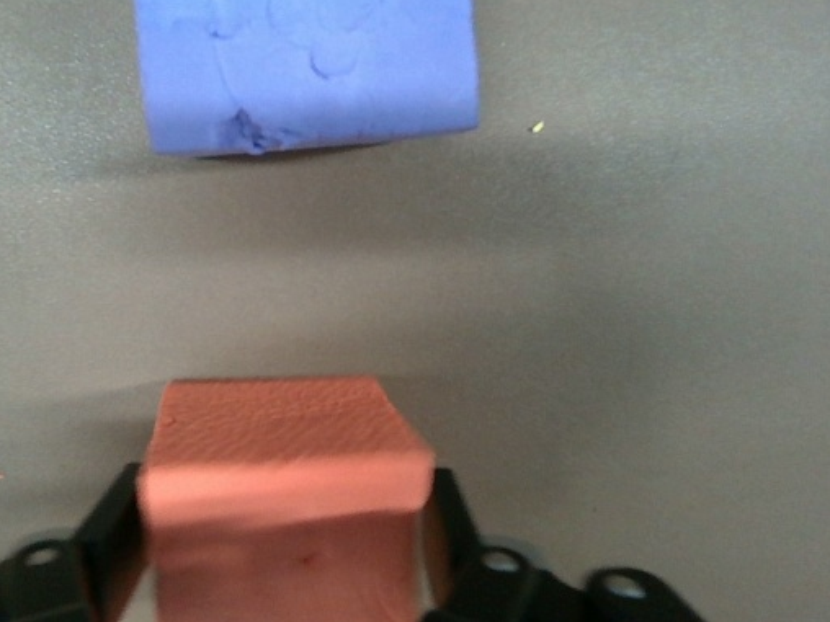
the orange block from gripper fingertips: 41 mm
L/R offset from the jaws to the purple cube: right 6 mm
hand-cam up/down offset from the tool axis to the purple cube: up 114 mm
